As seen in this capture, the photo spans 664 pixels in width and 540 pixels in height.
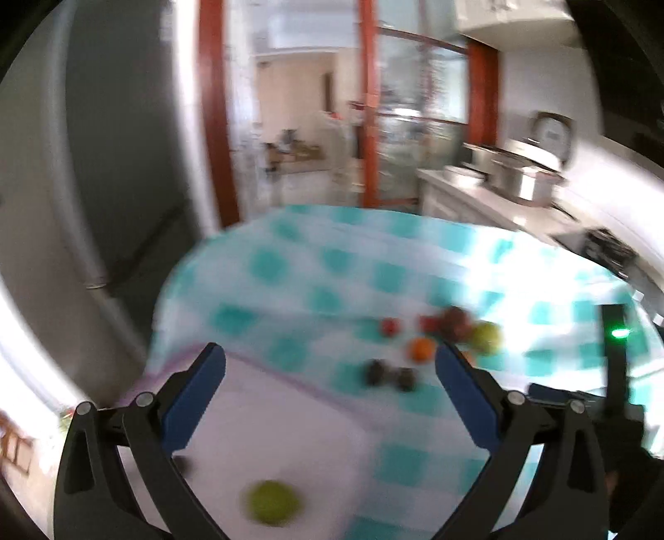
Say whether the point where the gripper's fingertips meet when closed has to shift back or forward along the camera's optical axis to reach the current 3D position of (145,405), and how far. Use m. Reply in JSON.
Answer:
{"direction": "back", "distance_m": 0.073}

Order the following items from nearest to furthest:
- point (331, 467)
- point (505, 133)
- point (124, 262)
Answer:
point (331, 467) → point (124, 262) → point (505, 133)

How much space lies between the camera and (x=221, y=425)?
0.985 feet

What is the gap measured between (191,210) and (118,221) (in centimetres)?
60.5

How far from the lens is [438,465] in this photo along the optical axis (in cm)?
24.5

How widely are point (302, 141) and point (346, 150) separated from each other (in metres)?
3.353

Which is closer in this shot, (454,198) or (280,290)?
(280,290)

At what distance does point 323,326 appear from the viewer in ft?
1.405

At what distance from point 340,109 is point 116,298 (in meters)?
4.952

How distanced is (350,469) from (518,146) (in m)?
1.119

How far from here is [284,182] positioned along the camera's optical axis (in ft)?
13.131

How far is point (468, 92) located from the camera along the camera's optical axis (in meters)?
1.047

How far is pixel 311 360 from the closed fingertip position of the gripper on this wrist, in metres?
0.300

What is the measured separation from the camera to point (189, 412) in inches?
2.82

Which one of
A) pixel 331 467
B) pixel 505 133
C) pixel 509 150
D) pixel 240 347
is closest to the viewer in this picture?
pixel 331 467

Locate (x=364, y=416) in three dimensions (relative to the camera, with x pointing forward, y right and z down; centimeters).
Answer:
(32.2, 4.7, 20.3)

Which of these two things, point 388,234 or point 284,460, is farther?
point 388,234

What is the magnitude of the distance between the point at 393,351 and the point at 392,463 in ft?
0.646

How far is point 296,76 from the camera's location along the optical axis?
396.1cm

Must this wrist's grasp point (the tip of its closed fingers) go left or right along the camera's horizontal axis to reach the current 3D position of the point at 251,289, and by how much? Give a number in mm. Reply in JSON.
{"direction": "left", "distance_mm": 118}

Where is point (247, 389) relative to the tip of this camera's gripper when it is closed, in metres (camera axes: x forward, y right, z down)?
(0.185, -0.115, 0.126)

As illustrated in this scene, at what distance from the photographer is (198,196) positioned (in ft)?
3.372

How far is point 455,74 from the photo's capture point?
1058mm

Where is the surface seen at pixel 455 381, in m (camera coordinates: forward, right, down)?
(0.086, 0.049, 0.043)

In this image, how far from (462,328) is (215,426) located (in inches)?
16.63

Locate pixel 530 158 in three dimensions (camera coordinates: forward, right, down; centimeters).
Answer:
(68.4, 75.9, -43.7)

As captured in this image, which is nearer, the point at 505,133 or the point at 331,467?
the point at 331,467
